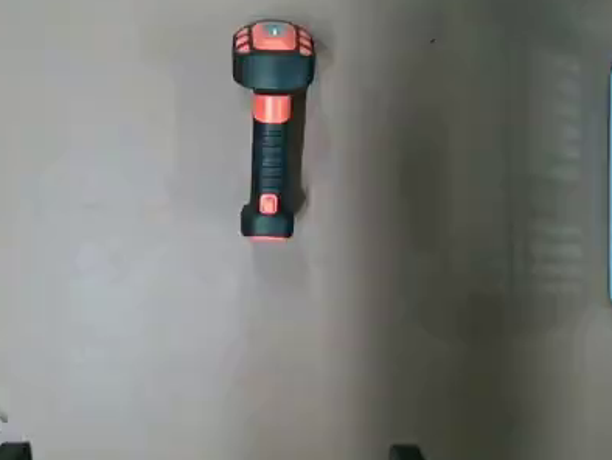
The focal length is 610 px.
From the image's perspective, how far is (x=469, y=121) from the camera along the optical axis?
59.9cm

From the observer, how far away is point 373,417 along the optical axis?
0.64 meters

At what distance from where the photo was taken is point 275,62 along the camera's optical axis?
495mm

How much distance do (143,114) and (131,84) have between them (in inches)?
1.17

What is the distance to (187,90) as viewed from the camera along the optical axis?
57.2 cm

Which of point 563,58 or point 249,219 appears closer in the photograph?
point 249,219

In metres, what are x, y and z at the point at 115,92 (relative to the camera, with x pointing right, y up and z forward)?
(-0.182, 0.131, 0.566)

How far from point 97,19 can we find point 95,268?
238mm

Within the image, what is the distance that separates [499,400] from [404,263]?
18.1 centimetres

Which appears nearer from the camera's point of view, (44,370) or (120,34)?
(120,34)

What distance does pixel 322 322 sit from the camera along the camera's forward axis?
0.62 metres

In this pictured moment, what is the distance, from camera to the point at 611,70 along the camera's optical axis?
603 mm

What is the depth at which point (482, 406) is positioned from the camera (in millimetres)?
646

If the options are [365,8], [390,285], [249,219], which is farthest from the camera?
[390,285]

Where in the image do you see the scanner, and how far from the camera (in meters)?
[266, 134], 0.517 meters

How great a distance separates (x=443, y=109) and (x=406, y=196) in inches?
3.50

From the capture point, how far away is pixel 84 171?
57.4 cm

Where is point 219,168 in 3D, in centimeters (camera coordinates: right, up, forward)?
(-8.5, 5.9, 58.5)
